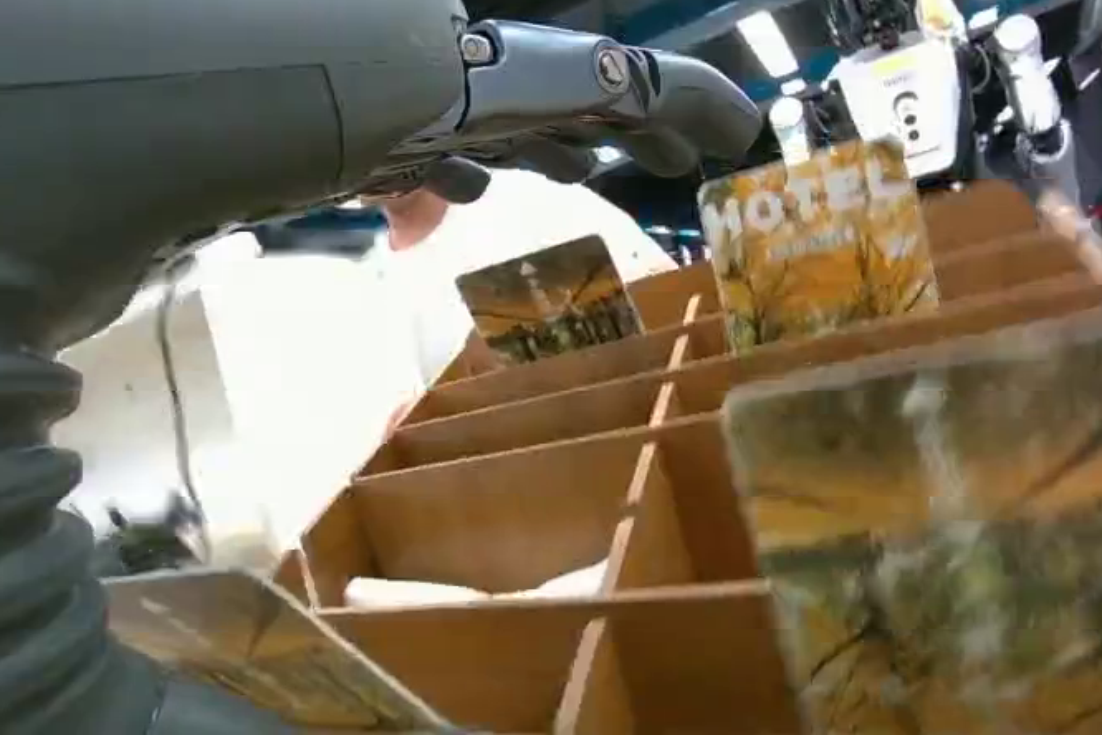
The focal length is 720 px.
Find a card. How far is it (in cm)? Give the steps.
Location: (546, 300)
Endpoints: (533, 254), (564, 352)
Span in the image = √((564 - 533)² + (352 - 254)²) = 103 px
Real span ≈ 3.2 cm
Distance = focal length × real span / span in the image = 720 × 3.2 / 103 = 22.4 cm
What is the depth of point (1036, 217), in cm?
19.2
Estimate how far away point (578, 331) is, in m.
0.219
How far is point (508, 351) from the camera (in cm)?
22.9
